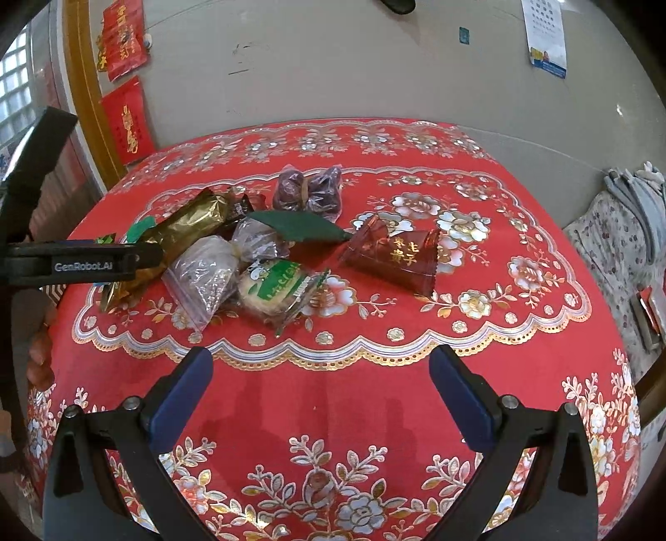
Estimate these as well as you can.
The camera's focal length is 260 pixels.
[INFO] 3D distance between the spot at pixel [146, 199] and the spot at pixel [225, 100]: 14 in
[INFO] spatial distance the spot at pixel [421, 343] to the spot at pixel [347, 271]: 3 in
[INFO] relative depth the spot at pixel [481, 100] wrt the spot at pixel [370, 224]: 10 in
[INFO] the spot at pixel [370, 224] distance from the spot at pixel [520, 238]: 7 in
